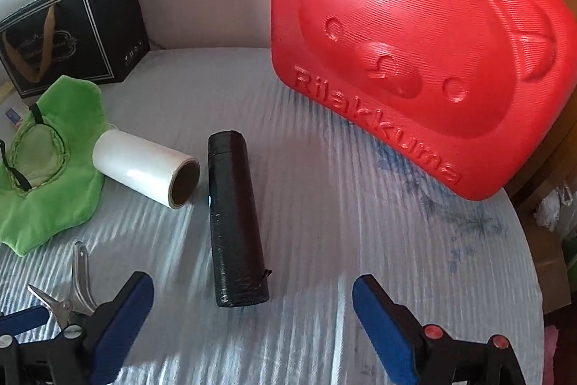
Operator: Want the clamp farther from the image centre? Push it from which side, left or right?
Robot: Right.
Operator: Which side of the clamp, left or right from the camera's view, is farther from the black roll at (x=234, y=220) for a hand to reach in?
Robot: Left.
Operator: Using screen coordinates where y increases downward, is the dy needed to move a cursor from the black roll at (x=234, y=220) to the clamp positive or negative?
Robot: Positive.
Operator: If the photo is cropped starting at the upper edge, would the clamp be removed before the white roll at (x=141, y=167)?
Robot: No.
